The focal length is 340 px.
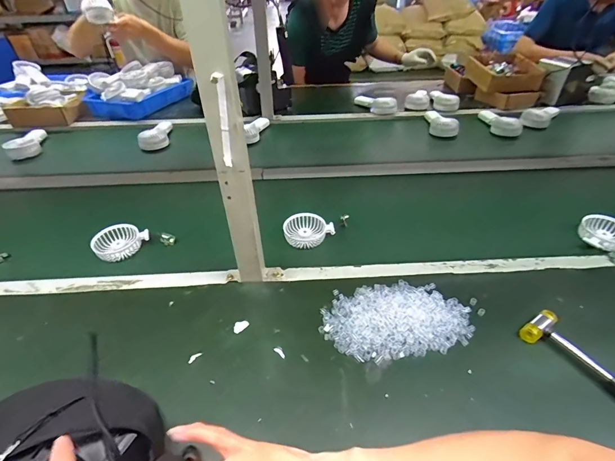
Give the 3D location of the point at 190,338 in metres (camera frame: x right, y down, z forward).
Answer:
(-0.181, 0.167, 0.522)

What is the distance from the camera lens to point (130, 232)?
2.323ft

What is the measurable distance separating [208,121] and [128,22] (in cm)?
101.3

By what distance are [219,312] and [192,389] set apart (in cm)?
12.4

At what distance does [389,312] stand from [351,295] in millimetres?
68

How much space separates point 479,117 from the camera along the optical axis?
121.8 cm

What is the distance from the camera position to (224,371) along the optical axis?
1.585 feet

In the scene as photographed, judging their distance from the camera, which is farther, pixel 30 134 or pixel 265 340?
pixel 30 134

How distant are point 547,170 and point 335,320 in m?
0.787

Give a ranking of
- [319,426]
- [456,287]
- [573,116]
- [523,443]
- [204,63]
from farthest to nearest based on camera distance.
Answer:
[573,116], [456,287], [319,426], [204,63], [523,443]

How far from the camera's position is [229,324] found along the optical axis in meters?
0.539

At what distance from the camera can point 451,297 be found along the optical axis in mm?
562

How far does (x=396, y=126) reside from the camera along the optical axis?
1239 mm

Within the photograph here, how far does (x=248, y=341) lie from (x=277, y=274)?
141 millimetres

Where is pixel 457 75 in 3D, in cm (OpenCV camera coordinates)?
(64.7, -66.9, 145.9)

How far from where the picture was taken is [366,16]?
1447 mm

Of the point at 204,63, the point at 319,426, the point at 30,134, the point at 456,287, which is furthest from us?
the point at 30,134

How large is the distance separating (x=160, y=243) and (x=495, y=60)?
147.4cm

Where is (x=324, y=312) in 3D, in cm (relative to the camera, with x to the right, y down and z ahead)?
(2.7, 13.4, 54.9)

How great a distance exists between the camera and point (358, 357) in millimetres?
492

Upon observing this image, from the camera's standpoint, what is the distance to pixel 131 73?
4.073 feet

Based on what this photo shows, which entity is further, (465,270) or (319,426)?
(465,270)

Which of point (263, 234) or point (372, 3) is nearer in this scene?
point (263, 234)
